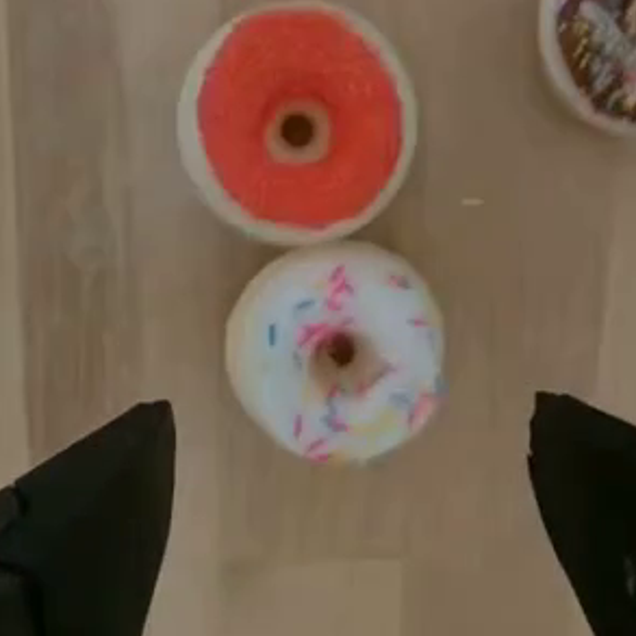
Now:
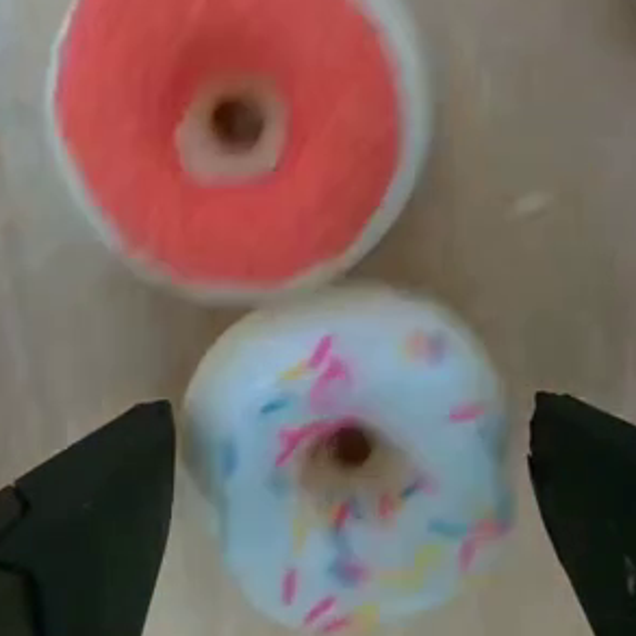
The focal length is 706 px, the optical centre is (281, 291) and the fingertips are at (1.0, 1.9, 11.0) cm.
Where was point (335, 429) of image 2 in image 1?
[337, 330]
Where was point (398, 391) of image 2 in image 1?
[380, 304]
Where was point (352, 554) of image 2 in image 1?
[338, 415]
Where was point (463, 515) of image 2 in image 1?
[412, 389]
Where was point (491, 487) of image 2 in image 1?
[431, 371]
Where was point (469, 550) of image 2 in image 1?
[415, 411]
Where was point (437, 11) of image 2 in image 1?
[423, 78]
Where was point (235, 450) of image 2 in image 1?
[276, 330]
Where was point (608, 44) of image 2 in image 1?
[526, 109]
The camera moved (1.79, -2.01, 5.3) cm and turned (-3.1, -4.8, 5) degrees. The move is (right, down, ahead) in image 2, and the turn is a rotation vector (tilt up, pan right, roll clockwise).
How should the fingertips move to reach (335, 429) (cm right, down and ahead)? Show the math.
Same point in image 1: (337, 330)
Lens distortion: small
With the camera's turn undone = (337, 330) rotated by (3.1, 4.8, -5) degrees = (398, 284)
Parallax in y = 284 − 429 = -145 px
Pixels from centre = 284 − 291 = -7 px
Depth = (focal length × move down − pixels from centre × move ahead) ÷ parallax = (706 × (-2.01) − (-7) × 5.3) ÷ (-145) = (-1419.06 − (-37.1)) ÷ (-145) = -1381.96 ÷ (-145) = 9.5 cm
Right of the camera = (x − centre x) × depth ÷ focal length = (335 − 281) × 9.5 ÷ 706 = 0.7 cm
Down from the camera = (y − centre y) × depth ÷ focal length = (429 − 291) × 9.5 ÷ 706 = 1.9 cm
Offset = (right, down, depth) − fingertips = (0.7, 1.9, 9.5) − (1.0, 1.9, 11.0) = (-0.3, 0.0, -1.5) cm
Between the fingers? yes
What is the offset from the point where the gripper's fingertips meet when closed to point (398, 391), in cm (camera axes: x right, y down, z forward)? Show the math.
Same point in image 1: (380, 304)
Lens distortion: small
With the camera's turn undone = (380, 304) rotated by (3.1, 4.8, -5) degrees = (440, 254)
Parallax in y = 254 − 391 = -137 px
Pixels from centre = 254 − 291 = -37 px
Depth = (focal length × move down − pixels from centre × move ahead) ÷ parallax = (706 × (-2.01) − (-37) × 5.3) ÷ (-137) = (-1419.06 − (-196.1)) ÷ (-137) = -1222.96 ÷ (-137) = 8.9 cm
Right of the camera = (x − centre x) × depth ÷ focal length = (398 − 281) × 8.9 ÷ 706 = 1.5 cm
Down from the camera = (y − centre y) × depth ÷ focal length = (391 − 291) × 8.9 ÷ 706 = 1.3 cm
Offset = (right, down, depth) − fingertips = (1.5, 1.3, 8.9) − (1.0, 1.9, 11.0) = (0.5, -0.6, -2.1) cm
Between the fingers? maybe
